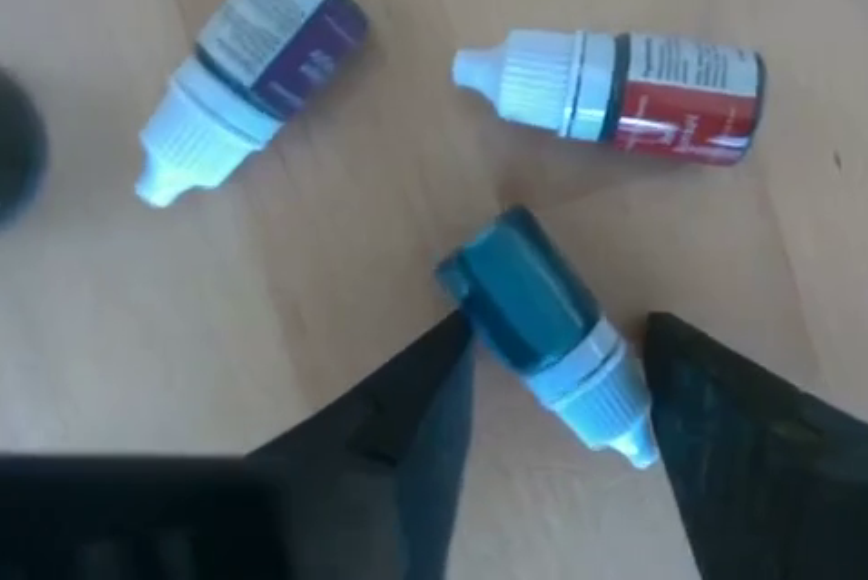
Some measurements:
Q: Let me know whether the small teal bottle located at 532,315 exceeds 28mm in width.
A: no
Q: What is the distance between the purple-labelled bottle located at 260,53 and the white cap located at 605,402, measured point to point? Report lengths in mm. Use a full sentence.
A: The segment joining the purple-labelled bottle located at 260,53 and the white cap has a length of 77mm.
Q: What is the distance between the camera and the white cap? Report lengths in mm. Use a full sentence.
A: Along the camera's viewing axis, the white cap is 95mm out.
